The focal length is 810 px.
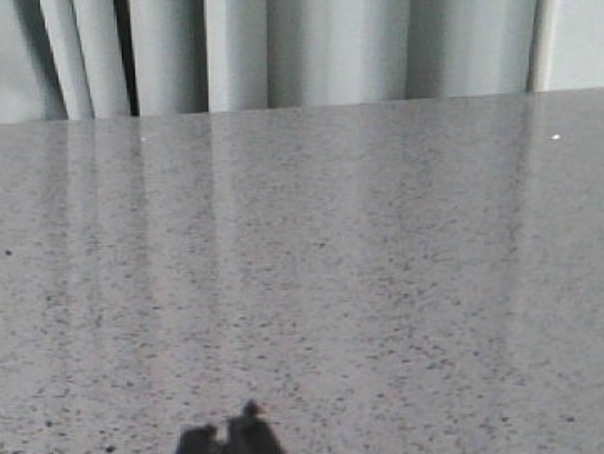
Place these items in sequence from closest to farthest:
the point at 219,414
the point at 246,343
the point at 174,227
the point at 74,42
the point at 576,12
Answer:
the point at 219,414, the point at 246,343, the point at 174,227, the point at 74,42, the point at 576,12

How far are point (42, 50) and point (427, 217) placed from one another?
1.249ft

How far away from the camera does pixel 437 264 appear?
39.1cm

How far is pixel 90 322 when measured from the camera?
1.100 feet

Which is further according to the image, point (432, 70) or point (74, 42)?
point (432, 70)

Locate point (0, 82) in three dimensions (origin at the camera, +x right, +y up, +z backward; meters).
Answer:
(-0.248, 0.119, -0.663)

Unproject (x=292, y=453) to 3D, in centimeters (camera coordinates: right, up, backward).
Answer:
(-0.3, -7.2, -25.8)

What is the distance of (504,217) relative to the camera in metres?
0.45

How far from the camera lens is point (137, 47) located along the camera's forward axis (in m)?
0.66

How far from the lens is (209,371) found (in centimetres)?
30.2

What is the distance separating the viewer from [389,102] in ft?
2.23

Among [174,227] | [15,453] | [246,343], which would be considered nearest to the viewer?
[15,453]

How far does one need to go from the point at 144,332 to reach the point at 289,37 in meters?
0.42

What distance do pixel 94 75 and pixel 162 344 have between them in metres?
0.39

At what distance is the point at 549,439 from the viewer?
26.7 centimetres

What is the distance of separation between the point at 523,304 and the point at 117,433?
180mm

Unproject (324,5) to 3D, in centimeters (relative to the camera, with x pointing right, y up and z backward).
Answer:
(1.7, 17.8, -67.5)

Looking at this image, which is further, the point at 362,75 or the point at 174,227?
the point at 362,75

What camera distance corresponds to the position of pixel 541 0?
69.7 centimetres

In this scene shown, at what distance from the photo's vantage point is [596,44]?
702 millimetres

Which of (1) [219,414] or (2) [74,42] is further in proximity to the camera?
(2) [74,42]

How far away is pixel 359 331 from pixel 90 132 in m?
0.35

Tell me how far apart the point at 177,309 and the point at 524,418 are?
0.483 ft
